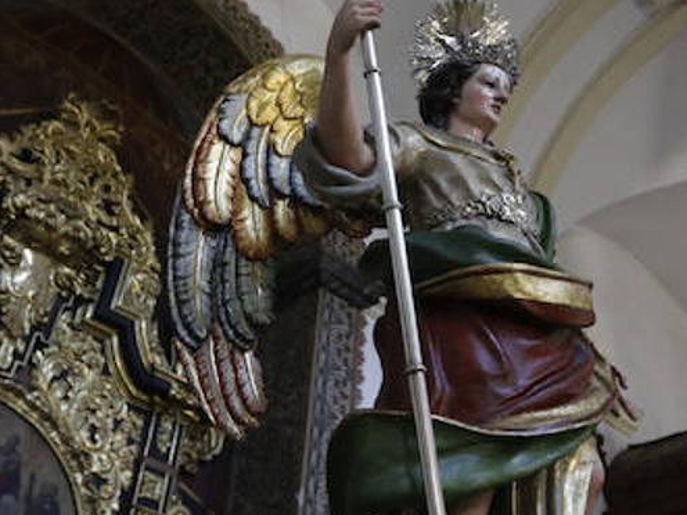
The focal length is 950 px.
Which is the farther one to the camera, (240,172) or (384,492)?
(240,172)

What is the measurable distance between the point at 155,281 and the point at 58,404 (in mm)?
619

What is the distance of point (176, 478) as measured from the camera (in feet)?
11.8

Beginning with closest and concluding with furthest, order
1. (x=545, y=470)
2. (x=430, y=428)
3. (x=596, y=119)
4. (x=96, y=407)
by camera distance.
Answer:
(x=430, y=428) → (x=545, y=470) → (x=96, y=407) → (x=596, y=119)

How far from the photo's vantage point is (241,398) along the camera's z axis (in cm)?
161

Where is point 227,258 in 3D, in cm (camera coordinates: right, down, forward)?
(-20, 0, 168)

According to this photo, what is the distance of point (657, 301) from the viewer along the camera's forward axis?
22.4 ft

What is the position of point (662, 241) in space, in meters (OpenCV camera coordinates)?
(2.27, -0.12, 6.56)

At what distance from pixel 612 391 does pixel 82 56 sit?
313 centimetres

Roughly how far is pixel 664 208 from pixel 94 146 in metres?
3.98

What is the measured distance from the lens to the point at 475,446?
4.59 feet

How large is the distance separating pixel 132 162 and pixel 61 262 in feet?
2.07

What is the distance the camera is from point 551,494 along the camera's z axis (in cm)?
147

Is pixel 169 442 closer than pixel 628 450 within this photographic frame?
Yes

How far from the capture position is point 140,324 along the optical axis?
3.65 meters

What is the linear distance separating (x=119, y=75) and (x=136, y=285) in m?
1.04

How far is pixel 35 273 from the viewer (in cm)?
349

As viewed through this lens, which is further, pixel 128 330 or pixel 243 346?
pixel 128 330

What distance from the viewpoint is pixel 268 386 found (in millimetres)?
3792

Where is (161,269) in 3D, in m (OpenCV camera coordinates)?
(-0.73, 0.04, 3.94)

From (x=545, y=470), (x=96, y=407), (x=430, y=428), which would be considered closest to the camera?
(x=430, y=428)

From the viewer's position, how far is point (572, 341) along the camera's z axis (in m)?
1.59

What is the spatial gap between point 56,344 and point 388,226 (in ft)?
7.69
